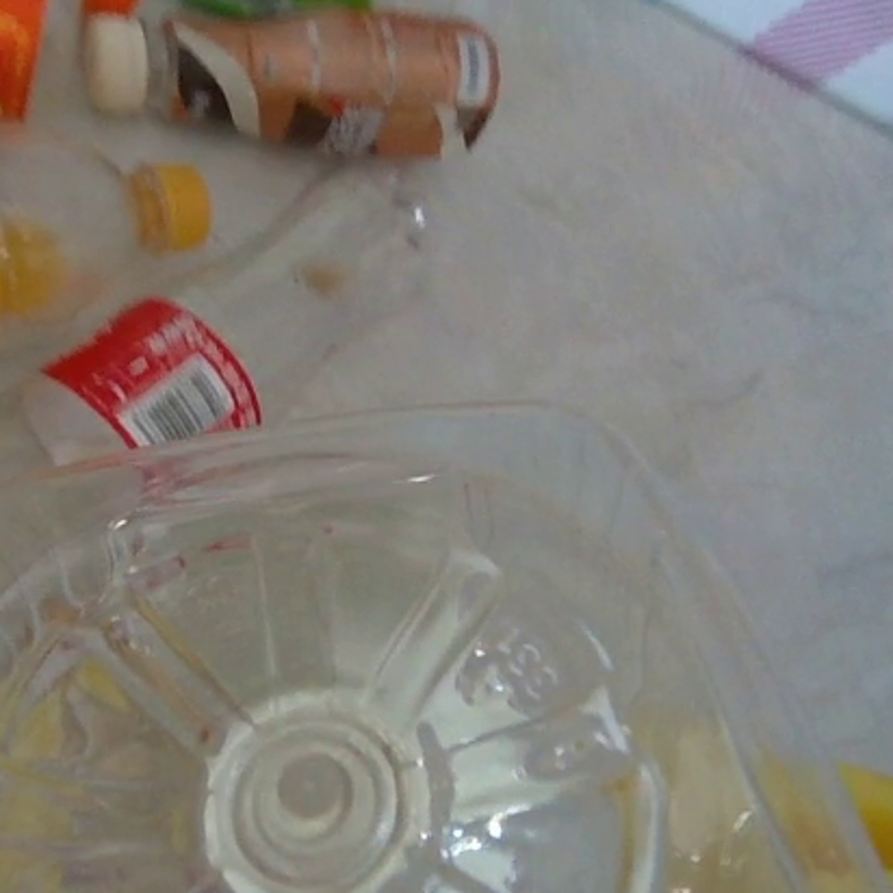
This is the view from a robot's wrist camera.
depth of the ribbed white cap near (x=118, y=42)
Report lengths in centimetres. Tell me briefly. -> The ribbed white cap near (x=118, y=42) has a depth from the camera of 30.5 centimetres.
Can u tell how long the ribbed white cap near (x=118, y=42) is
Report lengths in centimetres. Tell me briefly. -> End to end, the ribbed white cap near (x=118, y=42) spans about 3.3 centimetres.
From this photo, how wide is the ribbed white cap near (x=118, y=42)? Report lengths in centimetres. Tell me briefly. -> The ribbed white cap near (x=118, y=42) is roughly 2.3 centimetres across.
